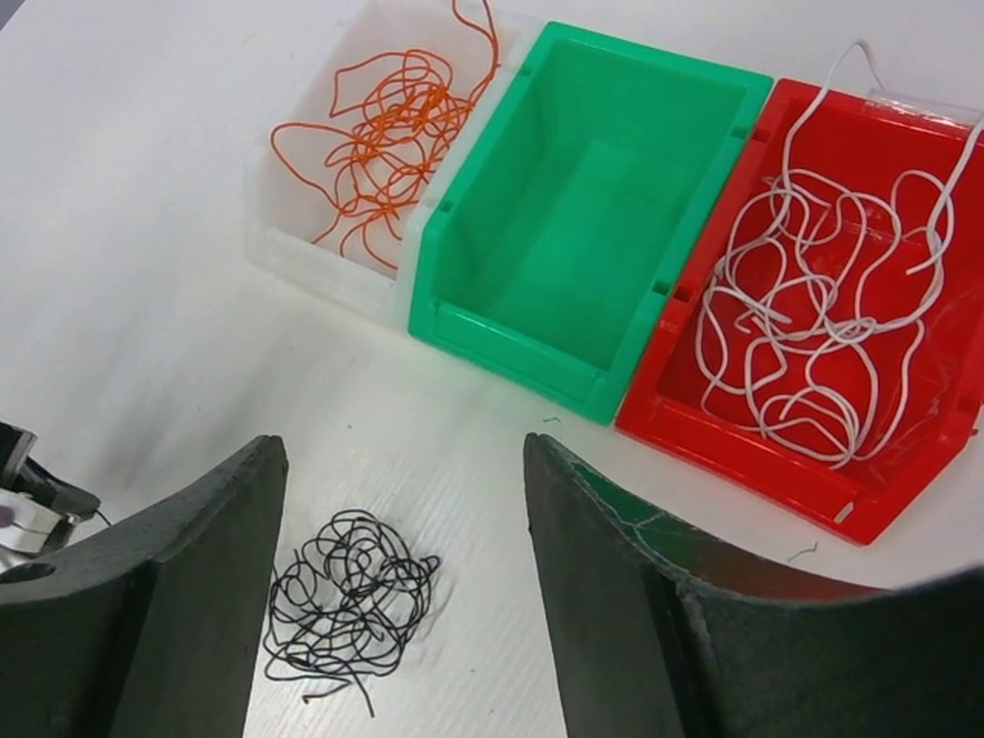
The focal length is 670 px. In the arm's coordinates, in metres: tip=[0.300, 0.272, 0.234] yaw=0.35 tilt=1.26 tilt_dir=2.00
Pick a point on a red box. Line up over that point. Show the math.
Red box: pixel (857, 145)
Going straight down, the gripper lands at: (503, 548)
Error right in the picture ~ 0.182 m
Error up in the picture ~ 0.172 m
Picture right, in the arm's axes = (cos(yaw), sin(yaw)) = (cos(0.35), sin(0.35)) = (0.939, 0.343)
Picture up, in the arm's axes = (-sin(yaw), cos(yaw)) = (-0.343, 0.939)
Move = error right * picture right + error up * picture up = 0.182 * (0.939, 0.343) + 0.172 * (-0.343, 0.939) = (0.112, 0.224) m
Target = tip + move = (0.300, 0.272) + (0.112, 0.224) = (0.412, 0.496) m
Distance to move = sqrt(0.112**2 + 0.224**2) = 0.250 m
Lined up to begin with (within 0.02 m)? 0.250 >= 0.02, so no
